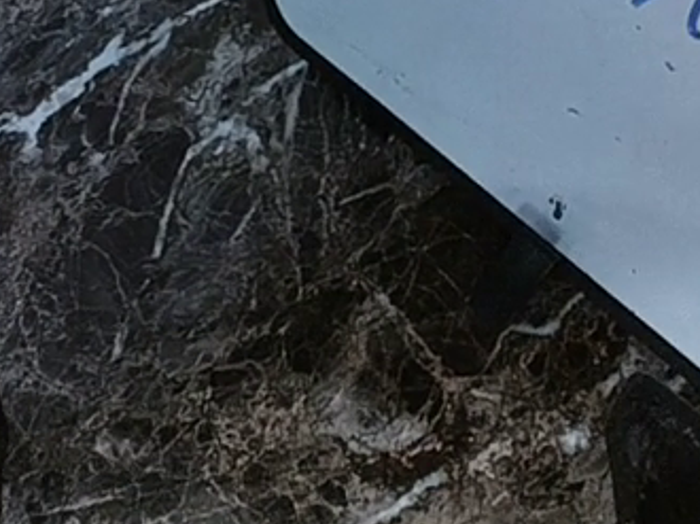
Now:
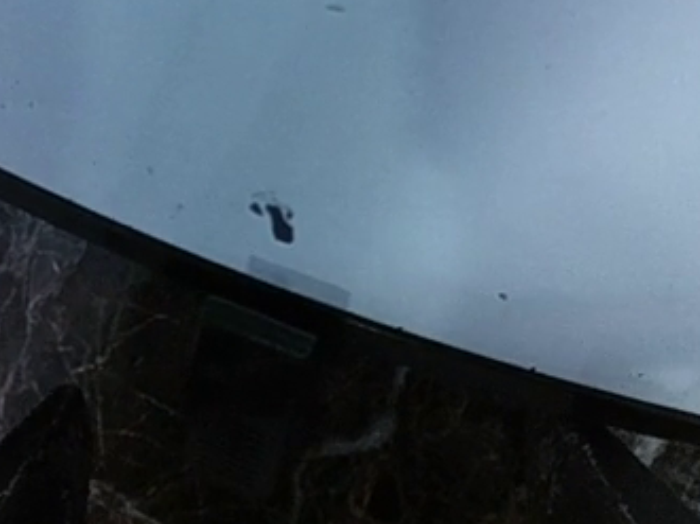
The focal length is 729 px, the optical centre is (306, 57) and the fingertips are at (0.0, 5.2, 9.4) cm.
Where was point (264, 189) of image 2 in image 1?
[559, 194]
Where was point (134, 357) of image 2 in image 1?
[445, 251]
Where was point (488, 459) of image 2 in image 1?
[594, 361]
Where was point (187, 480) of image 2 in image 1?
[446, 322]
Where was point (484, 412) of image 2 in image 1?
[601, 337]
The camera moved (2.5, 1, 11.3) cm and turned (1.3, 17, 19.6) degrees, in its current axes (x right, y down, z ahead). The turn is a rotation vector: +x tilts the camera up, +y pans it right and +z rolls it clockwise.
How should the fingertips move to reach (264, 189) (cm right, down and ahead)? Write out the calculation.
In image 1: (559, 194)
Lens distortion: too large to triangulate
Estimated depth ≈ 8.0 cm
Right of the camera = (x − centre x) × depth ÷ focal length = (264 − 306) × 8.0 ÷ 729 = -0.5 cm
Down from the camera = (y − centre y) × depth ÷ focal length = (189 − 57) × 8.0 ÷ 729 = 1.4 cm
Offset = (right, down, depth) − fingertips = (-0.5, 1.4, 8.0) − (0.0, 5.2, 9.4) = (-0.5, -3.8, -1.4) cm
Would the fingertips close on that exact spot? no
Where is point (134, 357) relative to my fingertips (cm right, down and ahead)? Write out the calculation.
In image 1: (445, 251)
Lens distortion: too large to triangulate
Estimated depth ≈ 10.8 cm
Right of the camera ≈ -2.8 cm
Down from the camera ≈ 4.8 cm
Offset = (right, down, depth) − fingertips = (-2.8, 4.8, 10.8) − (0.0, 5.2, 9.4) = (-2.8, -0.4, 1.4) cm
Would the fingertips close on that exact spot? maybe
